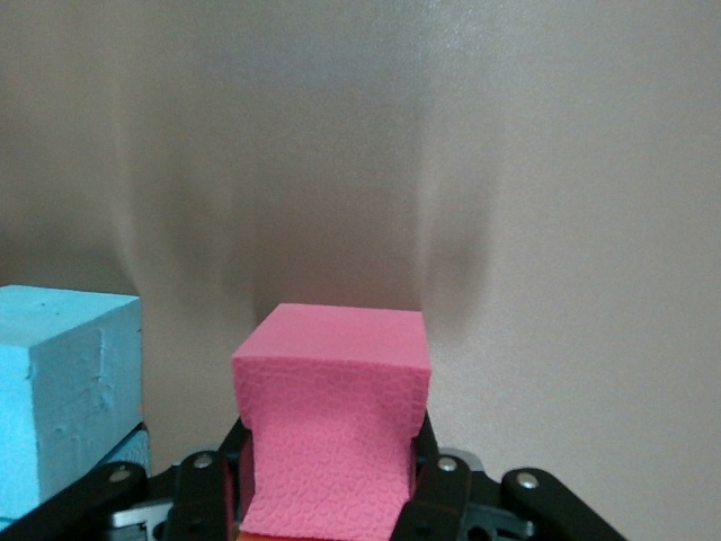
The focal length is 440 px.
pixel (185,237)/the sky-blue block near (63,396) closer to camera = The sky-blue block near (63,396)
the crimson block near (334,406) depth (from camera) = 127 mm
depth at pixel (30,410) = 131 mm
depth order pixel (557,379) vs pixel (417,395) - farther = Pixel (557,379)
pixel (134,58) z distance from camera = 168 mm
